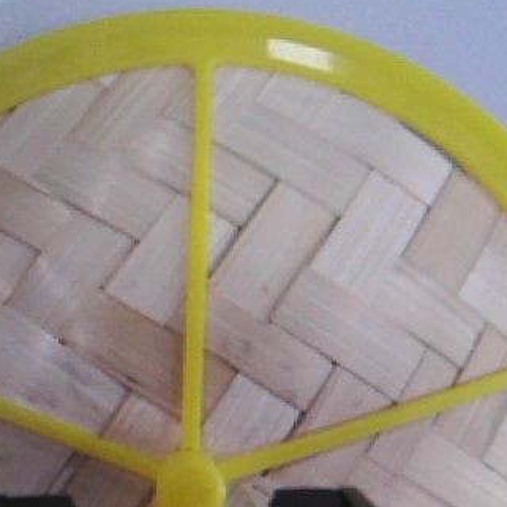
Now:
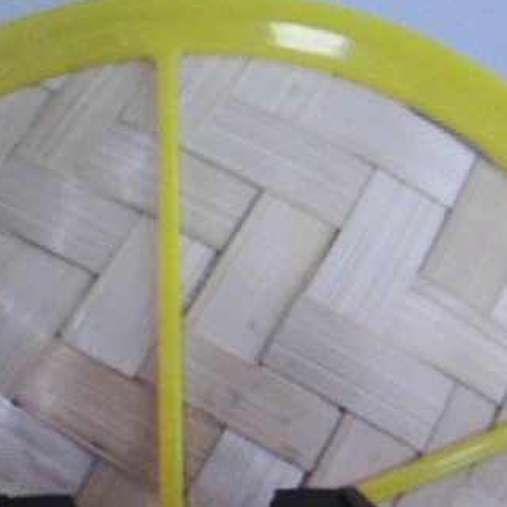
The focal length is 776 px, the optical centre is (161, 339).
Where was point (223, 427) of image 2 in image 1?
[236, 371]
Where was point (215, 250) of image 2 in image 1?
[237, 226]
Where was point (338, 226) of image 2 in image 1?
[339, 214]
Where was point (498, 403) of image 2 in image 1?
[460, 366]
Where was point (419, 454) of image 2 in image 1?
[394, 402]
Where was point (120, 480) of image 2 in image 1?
[150, 410]
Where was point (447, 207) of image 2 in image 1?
[427, 205]
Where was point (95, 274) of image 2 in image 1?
[136, 239]
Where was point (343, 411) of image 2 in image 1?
[335, 364]
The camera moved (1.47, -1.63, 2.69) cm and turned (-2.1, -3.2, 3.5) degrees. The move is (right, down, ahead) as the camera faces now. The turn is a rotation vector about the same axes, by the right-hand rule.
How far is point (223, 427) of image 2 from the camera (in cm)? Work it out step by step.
In image 1: (236, 371)
Lens distortion: small
Without the rotation = (236, 371) rotated by (2.1, 3.2, -3.5) degrees = (281, 337)
Shift in y = 337 - 427 = -90 px
Pixels from centre = 337 - 339 = -2 px
Depth = (focal length · move down - pixels from centre · move ahead) / shift = (776 · (-1.63) - (-2) · 2.69) / (-90) = (-1264.88 - (-5.38)) / (-90) = -1259.5 / (-90) = 14.0 cm
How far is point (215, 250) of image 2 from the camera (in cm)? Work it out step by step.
In image 1: (237, 226)
Lens distortion: small
Without the rotation = (237, 226) rotated by (2.1, 3.2, -3.5) degrees = (274, 190)
Shift in y = 190 - 250 = -60 px
Pixels from centre = 190 - 339 = -149 px
Depth = (focal length · move down - pixels from centre · move ahead) / shift = (776 · (-1.63) - (-149) · 2.69) / (-60) = (-1264.88 - (-400.81)) / (-60) = -864.07 / (-60) = 14.4 cm
